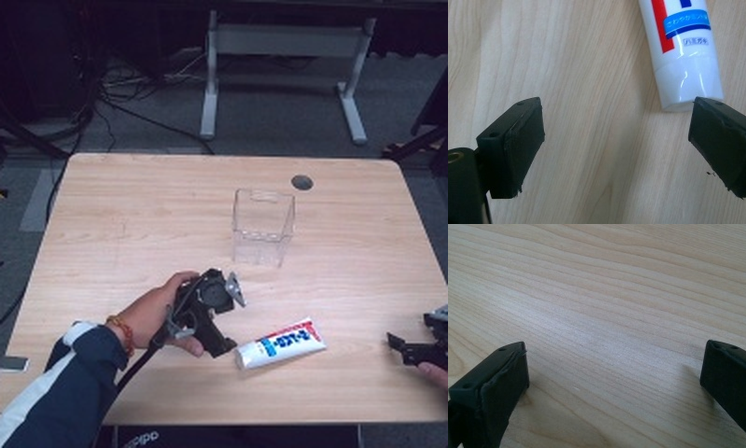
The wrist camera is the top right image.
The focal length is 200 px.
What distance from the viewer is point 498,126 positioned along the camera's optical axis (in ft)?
0.243

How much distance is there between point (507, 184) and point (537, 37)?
0.122 m

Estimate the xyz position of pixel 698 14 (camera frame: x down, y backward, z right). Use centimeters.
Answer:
(-6.2, -12.7, 6.5)

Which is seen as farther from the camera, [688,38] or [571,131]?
[571,131]

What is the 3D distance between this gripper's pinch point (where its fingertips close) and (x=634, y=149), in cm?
4.9

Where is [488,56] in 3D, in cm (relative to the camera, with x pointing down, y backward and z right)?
(-4.3, -15.9, -8.4)

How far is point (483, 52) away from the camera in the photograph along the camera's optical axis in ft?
0.523

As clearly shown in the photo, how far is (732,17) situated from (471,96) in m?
0.213

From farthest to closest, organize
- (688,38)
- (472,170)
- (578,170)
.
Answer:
(578,170), (688,38), (472,170)

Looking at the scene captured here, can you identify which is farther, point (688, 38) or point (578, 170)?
point (578, 170)

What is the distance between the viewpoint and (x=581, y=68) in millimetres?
156

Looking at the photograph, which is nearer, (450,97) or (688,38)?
(688,38)

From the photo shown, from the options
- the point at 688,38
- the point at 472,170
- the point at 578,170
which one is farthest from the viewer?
the point at 578,170

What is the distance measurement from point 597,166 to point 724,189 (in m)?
0.095

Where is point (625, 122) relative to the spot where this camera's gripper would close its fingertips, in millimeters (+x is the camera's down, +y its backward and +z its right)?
(6, -41, 8)

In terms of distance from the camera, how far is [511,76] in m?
0.157

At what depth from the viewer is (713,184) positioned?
14.7 centimetres

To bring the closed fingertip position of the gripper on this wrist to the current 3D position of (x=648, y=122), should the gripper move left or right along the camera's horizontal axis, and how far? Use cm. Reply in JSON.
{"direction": "right", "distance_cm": 2.6}

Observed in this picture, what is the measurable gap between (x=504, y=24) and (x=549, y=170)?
0.390 feet

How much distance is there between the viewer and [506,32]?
0.526 ft

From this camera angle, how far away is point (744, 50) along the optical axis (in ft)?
0.505

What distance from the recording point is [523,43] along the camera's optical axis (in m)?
0.159

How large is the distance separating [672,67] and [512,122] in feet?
0.337

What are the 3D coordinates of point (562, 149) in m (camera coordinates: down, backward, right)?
(0.028, -0.151, -0.026)

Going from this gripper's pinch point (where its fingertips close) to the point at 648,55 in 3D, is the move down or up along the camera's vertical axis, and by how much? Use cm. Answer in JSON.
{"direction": "up", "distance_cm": 4.6}

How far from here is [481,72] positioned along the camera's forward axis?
0.158 meters

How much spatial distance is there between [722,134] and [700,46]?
7.2 centimetres
